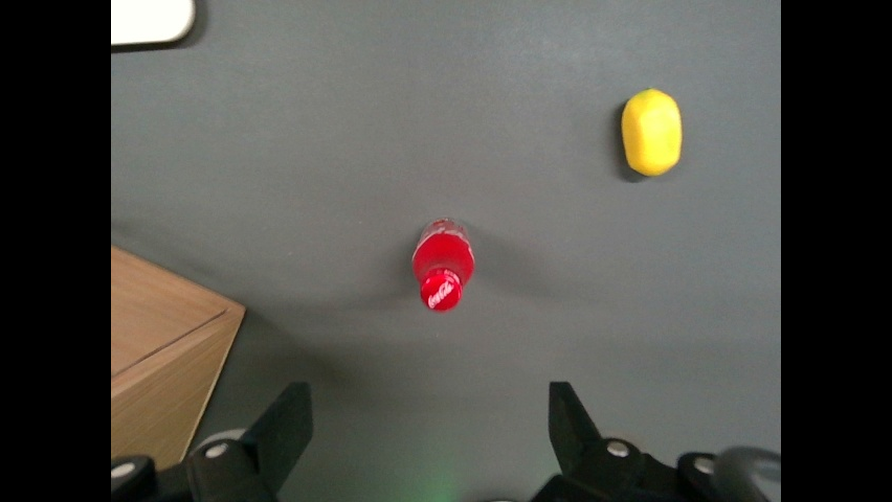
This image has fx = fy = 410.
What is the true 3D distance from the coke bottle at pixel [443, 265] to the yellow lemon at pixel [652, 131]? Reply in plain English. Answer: ~24.8 centimeters
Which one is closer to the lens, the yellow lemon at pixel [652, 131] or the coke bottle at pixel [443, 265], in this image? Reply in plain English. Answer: The coke bottle is closest.
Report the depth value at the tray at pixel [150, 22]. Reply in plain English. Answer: Roughly 39.9 centimeters.
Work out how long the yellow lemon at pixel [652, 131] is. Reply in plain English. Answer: Maybe 8.4 centimeters.
